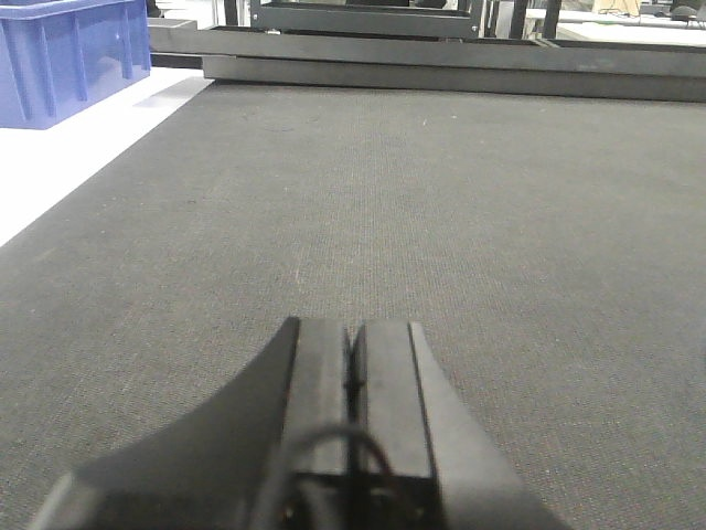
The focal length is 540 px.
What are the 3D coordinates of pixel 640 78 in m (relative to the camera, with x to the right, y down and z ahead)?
(0.548, -0.293, 1.002)

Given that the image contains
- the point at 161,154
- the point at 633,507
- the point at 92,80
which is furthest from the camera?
the point at 92,80

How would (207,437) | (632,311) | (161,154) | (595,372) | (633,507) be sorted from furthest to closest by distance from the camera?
(161,154)
(632,311)
(595,372)
(633,507)
(207,437)

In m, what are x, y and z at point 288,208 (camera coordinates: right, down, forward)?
(-0.048, -0.030, 0.509)

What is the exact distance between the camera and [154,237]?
0.449 meters

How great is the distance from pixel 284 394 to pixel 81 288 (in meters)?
0.336

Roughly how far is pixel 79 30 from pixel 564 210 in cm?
74.1

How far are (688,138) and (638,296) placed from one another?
0.516 meters

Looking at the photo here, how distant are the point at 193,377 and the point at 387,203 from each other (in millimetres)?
284

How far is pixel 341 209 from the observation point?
0.510 m

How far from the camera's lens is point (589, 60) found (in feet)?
3.244

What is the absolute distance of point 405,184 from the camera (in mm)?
572

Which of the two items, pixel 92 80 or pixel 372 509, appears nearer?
pixel 372 509

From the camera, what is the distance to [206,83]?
1027 mm

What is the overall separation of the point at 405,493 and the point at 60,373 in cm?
27.9

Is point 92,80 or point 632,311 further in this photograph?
point 92,80

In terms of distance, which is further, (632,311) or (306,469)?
(632,311)

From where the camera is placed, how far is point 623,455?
260 millimetres

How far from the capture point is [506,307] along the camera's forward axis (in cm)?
36.9

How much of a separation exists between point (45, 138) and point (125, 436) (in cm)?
60.7

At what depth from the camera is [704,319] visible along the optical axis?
367mm

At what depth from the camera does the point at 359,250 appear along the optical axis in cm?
43.8

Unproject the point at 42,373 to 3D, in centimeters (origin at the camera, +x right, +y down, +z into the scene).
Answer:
(-16.0, 7.2, 29.7)
